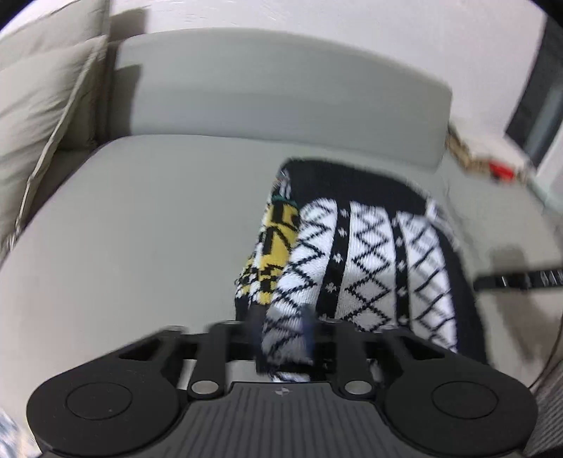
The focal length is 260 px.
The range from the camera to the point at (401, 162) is 60cm.
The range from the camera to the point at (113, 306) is 26cm.
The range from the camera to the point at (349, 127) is 57cm.
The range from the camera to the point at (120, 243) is 32cm.
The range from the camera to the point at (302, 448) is 4cm.
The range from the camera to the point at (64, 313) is 24cm.
